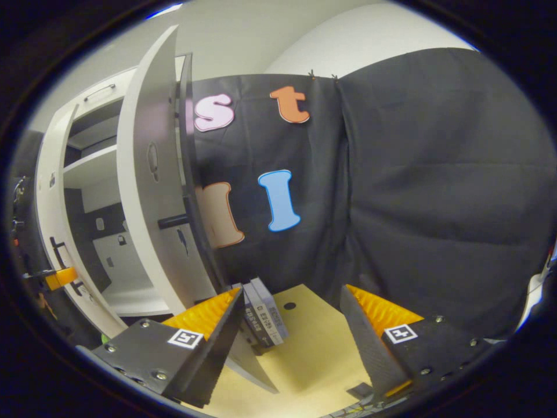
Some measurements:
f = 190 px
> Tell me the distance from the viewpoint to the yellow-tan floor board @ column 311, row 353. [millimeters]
392
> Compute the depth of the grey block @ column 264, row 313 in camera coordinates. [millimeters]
424
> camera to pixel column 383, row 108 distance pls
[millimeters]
548
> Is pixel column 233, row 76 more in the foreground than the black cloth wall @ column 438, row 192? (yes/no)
No
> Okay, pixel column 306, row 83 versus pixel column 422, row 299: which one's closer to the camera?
pixel column 422, row 299
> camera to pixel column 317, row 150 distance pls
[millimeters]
755
